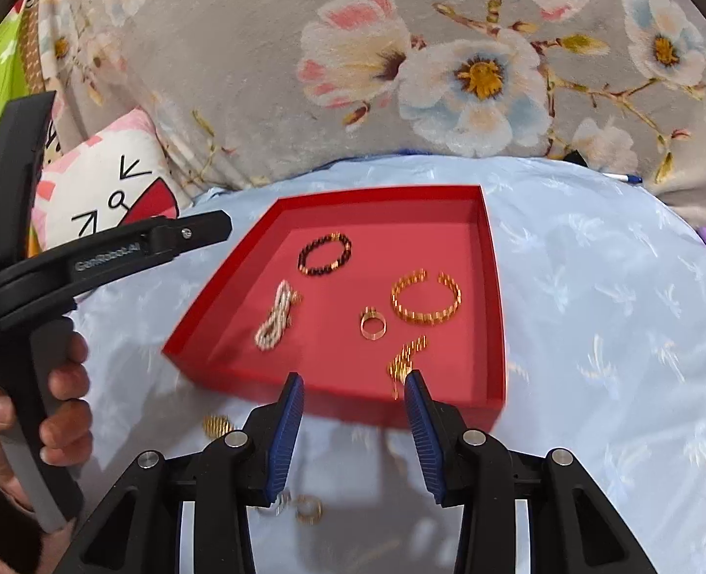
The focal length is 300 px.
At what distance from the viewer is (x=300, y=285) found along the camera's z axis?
0.303 metres

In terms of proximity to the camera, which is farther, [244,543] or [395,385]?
[395,385]

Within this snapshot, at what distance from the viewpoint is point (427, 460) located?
0.076 meters

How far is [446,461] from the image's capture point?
0.067m

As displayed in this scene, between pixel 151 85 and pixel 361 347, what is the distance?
64.0cm

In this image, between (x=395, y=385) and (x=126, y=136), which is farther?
(x=126, y=136)

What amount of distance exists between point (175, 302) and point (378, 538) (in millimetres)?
343

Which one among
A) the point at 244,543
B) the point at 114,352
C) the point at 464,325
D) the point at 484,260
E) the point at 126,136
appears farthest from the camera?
the point at 126,136

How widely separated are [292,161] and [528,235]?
420mm

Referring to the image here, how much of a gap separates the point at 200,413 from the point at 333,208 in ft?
0.866

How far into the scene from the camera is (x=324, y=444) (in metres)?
0.178

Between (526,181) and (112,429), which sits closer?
(112,429)

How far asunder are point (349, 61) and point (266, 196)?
259 mm

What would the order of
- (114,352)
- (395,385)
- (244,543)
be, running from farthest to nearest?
(114,352), (395,385), (244,543)

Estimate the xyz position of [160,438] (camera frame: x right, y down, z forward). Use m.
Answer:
(-0.163, 0.124, 0.194)

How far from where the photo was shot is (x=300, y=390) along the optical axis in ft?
0.348

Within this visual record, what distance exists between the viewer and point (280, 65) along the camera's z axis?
0.364 meters

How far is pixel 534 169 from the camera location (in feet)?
1.154

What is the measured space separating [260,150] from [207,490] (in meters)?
0.561

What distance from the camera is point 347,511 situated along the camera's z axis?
0.141 m

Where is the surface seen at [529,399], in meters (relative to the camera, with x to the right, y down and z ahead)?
(0.117, 0.073, 0.167)

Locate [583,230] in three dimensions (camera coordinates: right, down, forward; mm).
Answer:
(255, -67, 263)

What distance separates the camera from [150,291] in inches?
14.81
